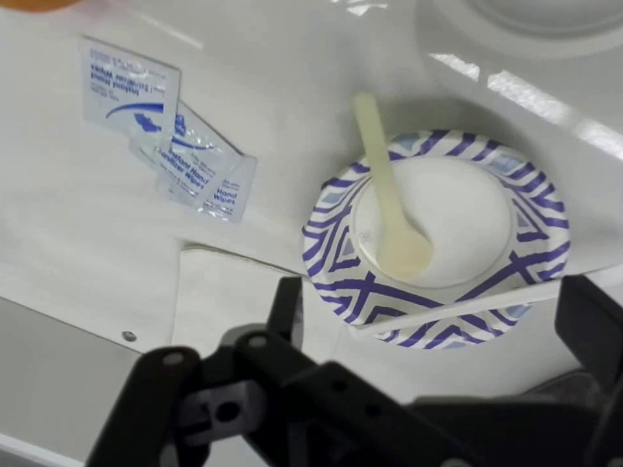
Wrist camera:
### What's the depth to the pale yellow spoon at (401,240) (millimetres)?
It's about 304 millimetres away.

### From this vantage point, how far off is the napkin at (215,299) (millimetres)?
Approximately 368 millimetres.

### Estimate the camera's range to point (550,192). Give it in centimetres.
Approximately 23.5 centimetres.

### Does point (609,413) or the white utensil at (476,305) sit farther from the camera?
The white utensil at (476,305).

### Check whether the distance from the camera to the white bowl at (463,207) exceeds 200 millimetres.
Yes.

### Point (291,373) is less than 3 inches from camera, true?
No.

